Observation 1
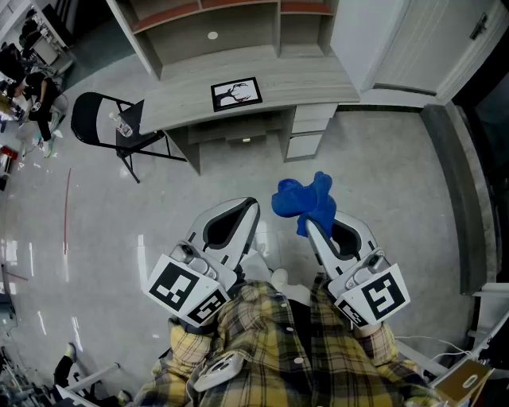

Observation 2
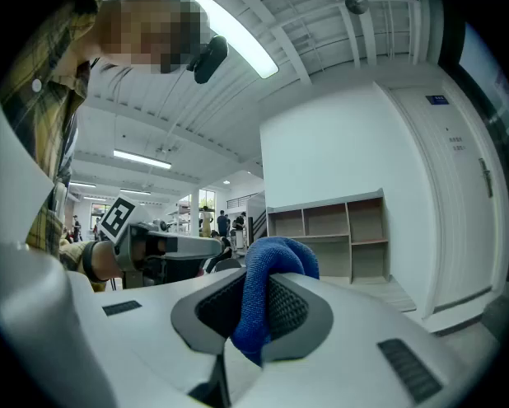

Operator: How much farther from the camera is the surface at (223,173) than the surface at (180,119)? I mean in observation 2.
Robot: 1.77 m
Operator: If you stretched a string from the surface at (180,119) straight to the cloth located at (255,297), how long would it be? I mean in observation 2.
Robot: 2.51 m
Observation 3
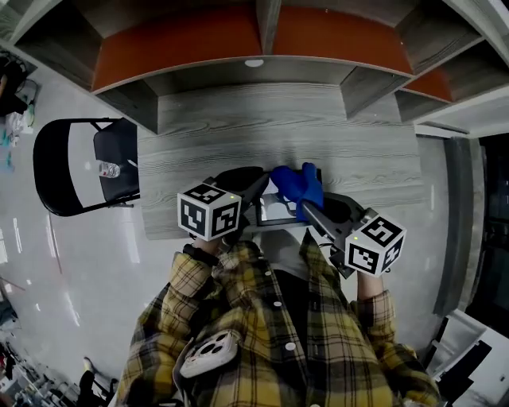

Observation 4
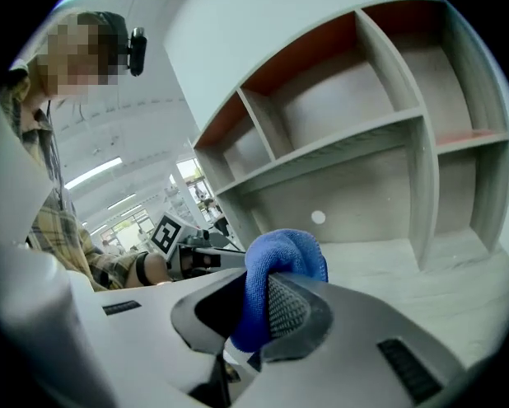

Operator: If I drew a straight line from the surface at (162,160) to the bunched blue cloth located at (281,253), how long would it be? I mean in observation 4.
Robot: 4.17 m
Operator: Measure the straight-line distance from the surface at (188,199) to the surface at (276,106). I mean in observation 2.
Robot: 4.19 m
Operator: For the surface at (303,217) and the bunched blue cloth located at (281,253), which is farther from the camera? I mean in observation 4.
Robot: The surface at (303,217)
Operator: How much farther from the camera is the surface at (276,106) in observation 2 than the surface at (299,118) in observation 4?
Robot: 1.03 m
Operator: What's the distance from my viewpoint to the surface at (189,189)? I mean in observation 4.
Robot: 3.73 m
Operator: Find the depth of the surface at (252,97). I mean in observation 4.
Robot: 0.26 m
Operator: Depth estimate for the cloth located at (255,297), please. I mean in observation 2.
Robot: 0.08 m
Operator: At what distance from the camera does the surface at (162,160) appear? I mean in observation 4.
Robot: 3.02 m
